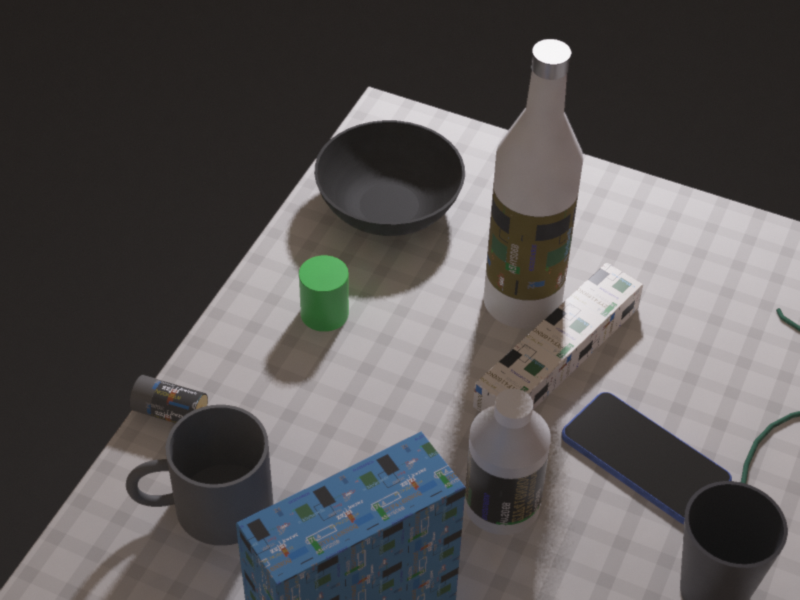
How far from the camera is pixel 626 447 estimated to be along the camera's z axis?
130.6 centimetres

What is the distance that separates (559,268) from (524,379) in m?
0.11

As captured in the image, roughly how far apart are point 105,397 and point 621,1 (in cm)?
148.8

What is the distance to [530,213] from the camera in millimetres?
1292

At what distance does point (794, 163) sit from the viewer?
293.5 centimetres

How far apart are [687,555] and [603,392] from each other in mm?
222

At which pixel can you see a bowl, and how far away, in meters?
[389,176], 1.533 meters

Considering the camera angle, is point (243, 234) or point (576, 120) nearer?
point (243, 234)

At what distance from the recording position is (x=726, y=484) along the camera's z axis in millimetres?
1171

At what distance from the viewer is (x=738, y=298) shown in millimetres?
1436

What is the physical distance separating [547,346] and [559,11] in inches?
79.82

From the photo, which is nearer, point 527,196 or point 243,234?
point 527,196

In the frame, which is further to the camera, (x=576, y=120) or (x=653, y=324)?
(x=576, y=120)

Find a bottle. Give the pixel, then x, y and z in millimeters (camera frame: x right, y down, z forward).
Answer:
[534, 200], at (116, -86, 1280)

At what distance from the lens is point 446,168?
59.34 inches

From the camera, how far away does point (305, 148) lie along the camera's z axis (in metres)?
2.94

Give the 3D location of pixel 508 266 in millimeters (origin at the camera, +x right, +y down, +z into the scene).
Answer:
(98, -30, 1351)

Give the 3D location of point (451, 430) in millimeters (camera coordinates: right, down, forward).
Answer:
(46, 116, 1325)

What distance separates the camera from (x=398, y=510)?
40.50 inches
